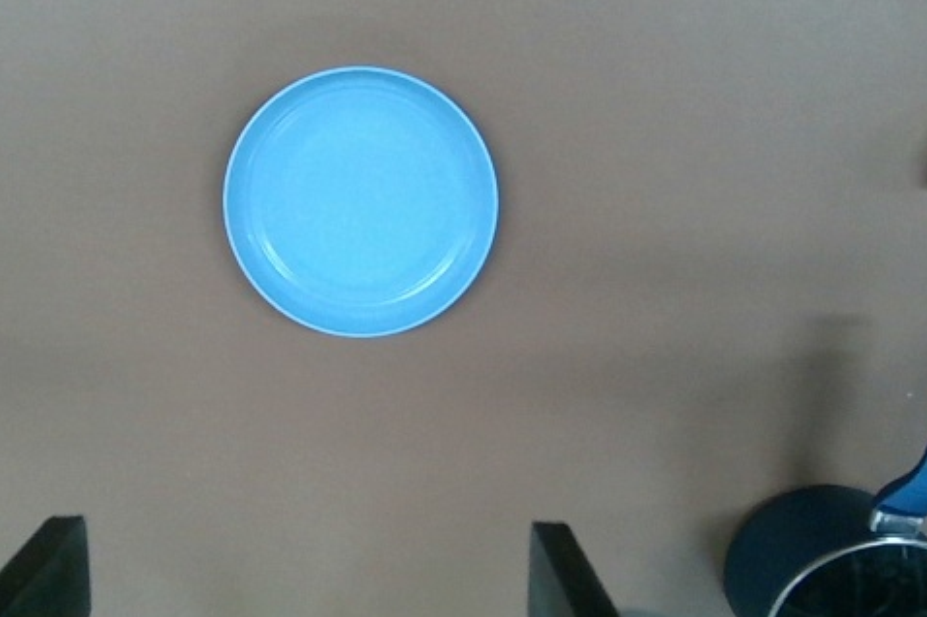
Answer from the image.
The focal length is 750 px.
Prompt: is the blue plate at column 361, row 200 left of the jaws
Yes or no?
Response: no

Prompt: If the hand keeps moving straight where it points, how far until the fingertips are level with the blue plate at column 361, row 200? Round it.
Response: 41cm

